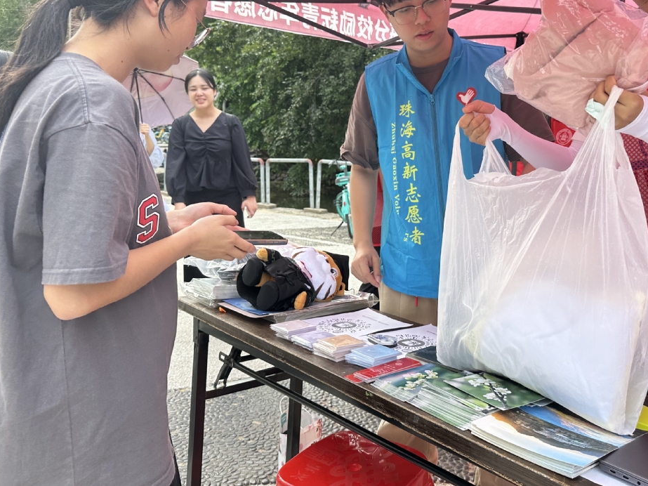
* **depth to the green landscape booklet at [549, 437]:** 1.19 metres
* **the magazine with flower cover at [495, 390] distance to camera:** 1.34 metres
